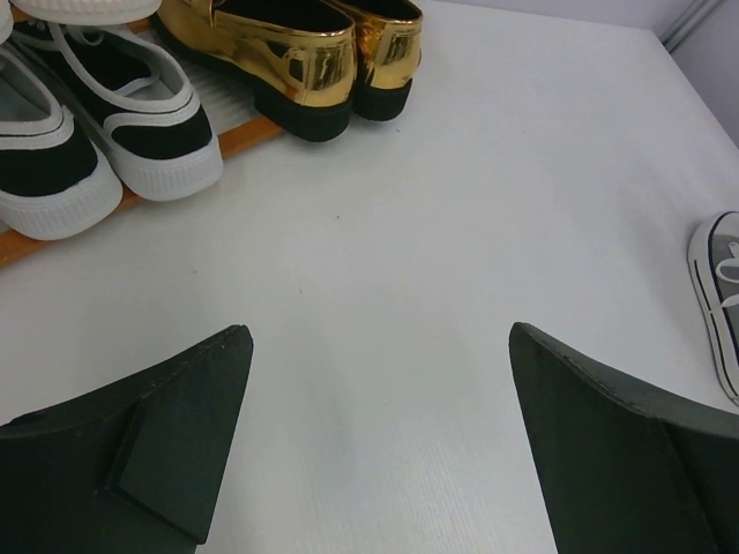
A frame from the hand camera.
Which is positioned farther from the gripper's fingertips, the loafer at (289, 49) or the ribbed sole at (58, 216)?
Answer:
loafer
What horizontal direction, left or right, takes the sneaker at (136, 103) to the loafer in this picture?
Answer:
right
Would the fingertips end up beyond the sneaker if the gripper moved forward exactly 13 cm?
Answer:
No.
